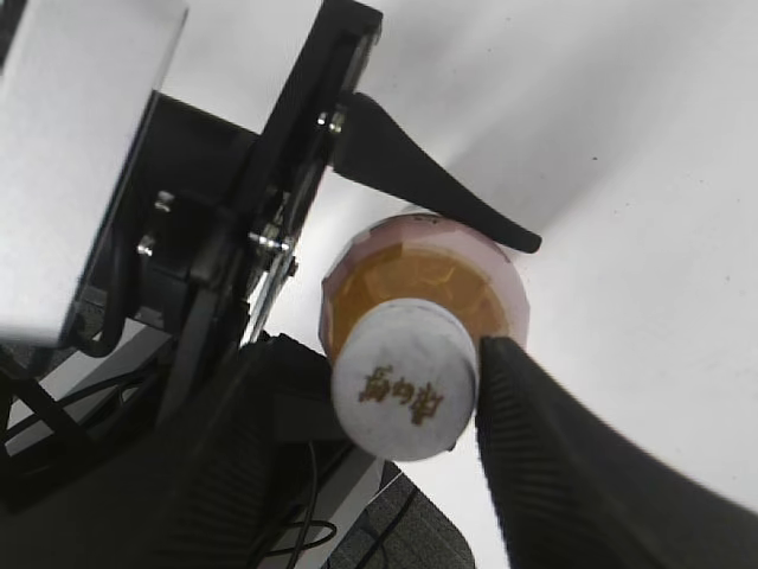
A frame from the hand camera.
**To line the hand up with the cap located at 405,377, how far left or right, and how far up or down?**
Right 0.6 centimetres, up 0.5 centimetres.

